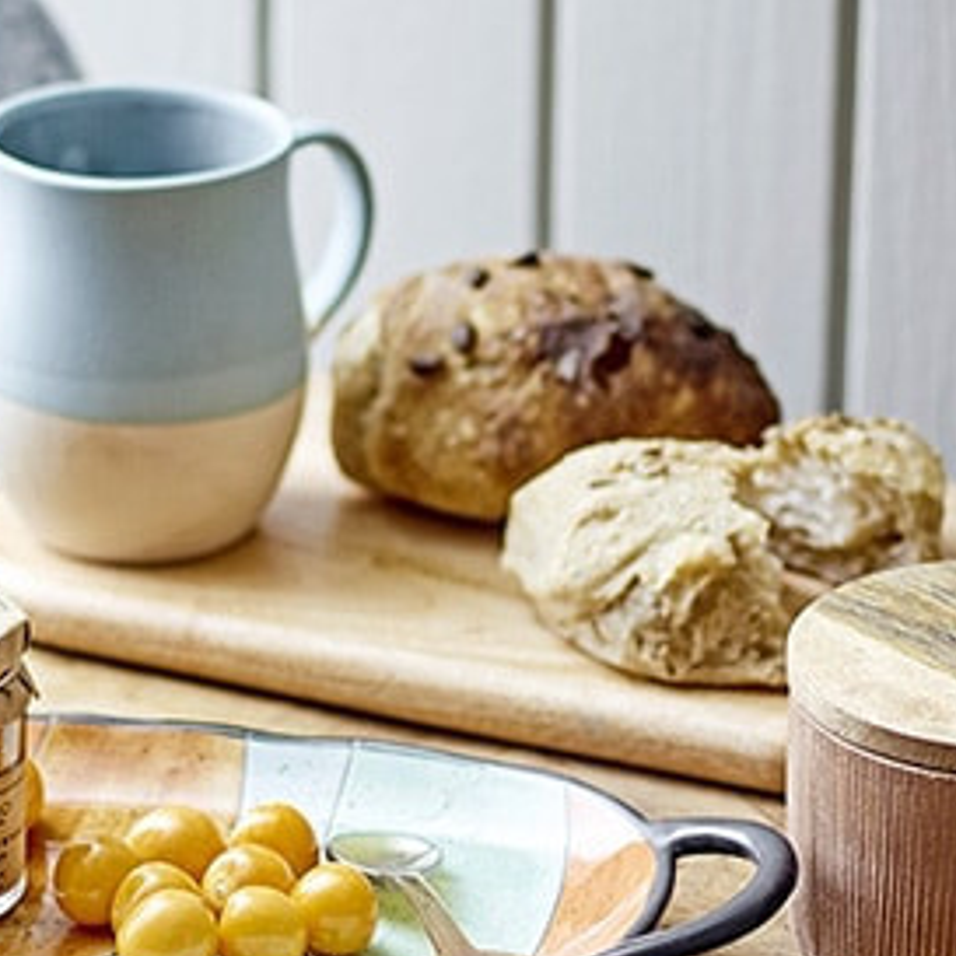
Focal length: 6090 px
depth from camera for the round bread roll at (527, 376)
[centimeters] A rough figure will do. Say it as you would aloud.

One hundred seventy-five centimetres

Taking depth into account, what's the distance between the round bread roll at (527, 376) and the oval ceramic platter at (99, 768), in centimeters? A rough figure will do. Say it as you would aloud.

Nineteen centimetres

The ceramic speckled mug at (145, 309) is how far from the camera, in centimeters? A rough figure will do. Say it as you would aloud.

One hundred seventy-one centimetres

Is the distance from the camera to the point at (733, 166) greater than the distance to the point at (148, 905)?

Yes

